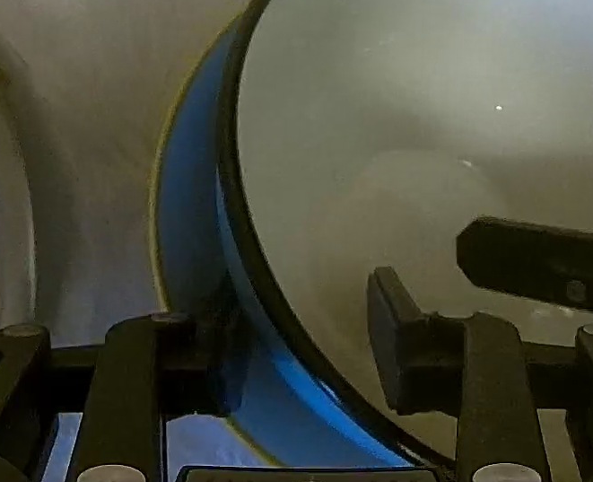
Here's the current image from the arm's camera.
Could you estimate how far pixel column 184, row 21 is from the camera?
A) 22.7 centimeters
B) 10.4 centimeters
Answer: A
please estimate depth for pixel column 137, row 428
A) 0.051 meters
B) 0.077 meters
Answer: B
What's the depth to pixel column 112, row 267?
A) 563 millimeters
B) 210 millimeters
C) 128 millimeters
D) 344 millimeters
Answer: B
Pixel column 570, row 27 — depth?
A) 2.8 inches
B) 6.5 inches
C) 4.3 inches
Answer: B
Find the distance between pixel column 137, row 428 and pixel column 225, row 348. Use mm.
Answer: 29 millimeters.
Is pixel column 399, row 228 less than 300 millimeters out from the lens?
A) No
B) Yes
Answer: B
